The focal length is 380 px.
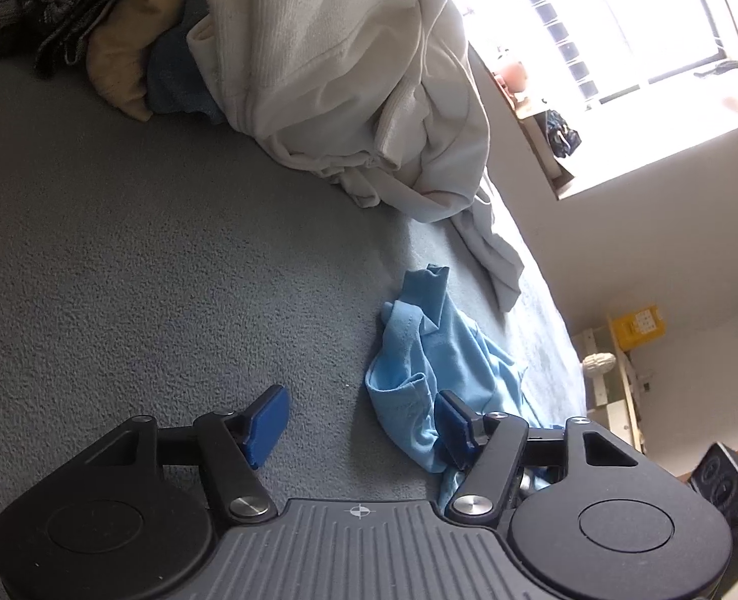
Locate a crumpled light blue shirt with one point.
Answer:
(430, 359)

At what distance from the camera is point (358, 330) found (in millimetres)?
222

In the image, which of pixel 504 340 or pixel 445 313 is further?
pixel 504 340

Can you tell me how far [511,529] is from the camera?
5.3 centimetres

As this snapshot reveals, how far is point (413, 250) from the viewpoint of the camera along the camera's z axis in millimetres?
325

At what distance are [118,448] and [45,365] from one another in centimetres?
4.0

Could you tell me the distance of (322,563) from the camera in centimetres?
4.7

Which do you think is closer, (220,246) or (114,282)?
(114,282)

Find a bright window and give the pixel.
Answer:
(636, 52)

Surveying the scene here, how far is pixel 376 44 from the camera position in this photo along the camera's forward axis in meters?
0.18

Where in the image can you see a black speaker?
(728, 485)

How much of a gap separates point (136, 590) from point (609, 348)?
80.17 inches

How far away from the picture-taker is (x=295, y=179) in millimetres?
233

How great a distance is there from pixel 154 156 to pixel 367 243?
0.16m

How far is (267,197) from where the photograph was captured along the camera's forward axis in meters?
0.20

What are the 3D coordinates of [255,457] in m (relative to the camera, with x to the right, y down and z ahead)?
(-0.032, 0.044, 0.096)

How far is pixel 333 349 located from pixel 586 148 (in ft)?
6.43

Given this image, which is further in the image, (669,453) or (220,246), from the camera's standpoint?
(669,453)

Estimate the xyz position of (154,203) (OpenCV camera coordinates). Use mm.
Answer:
(-91, -41, 139)

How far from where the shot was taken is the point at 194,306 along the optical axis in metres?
0.14
